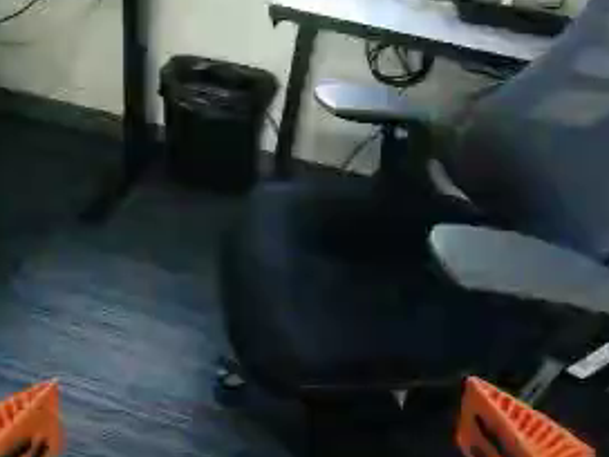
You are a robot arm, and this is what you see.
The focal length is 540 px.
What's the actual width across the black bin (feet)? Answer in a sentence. Side to side, the width of the black bin is about 1.0 feet.
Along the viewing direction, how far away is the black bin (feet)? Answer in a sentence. From where the picture was taken, the black bin is about 5.5 feet away.
